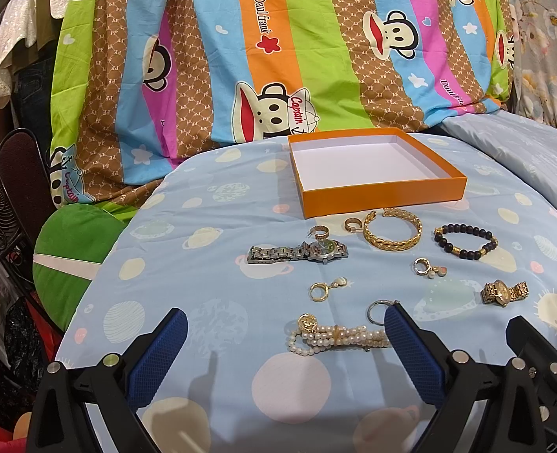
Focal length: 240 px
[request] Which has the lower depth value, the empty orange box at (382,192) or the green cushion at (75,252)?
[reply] empty orange box
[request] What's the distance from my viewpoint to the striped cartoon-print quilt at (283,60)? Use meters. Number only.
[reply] 0.527
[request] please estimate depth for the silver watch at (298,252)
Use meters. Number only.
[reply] 0.205
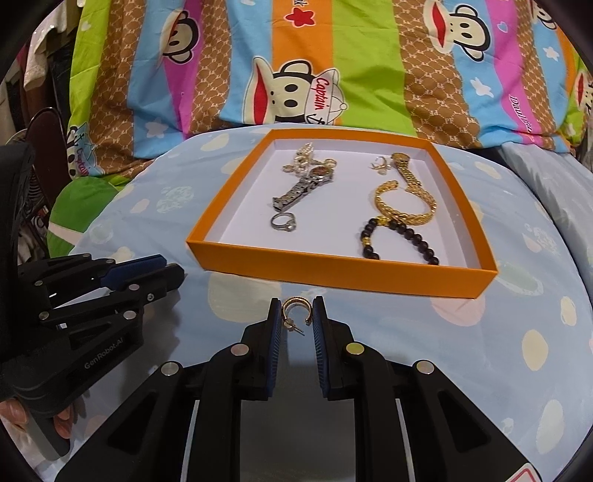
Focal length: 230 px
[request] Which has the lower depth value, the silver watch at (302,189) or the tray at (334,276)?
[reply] tray
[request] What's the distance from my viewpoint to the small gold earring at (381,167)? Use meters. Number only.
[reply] 0.238
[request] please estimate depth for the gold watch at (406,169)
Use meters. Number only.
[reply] 0.230
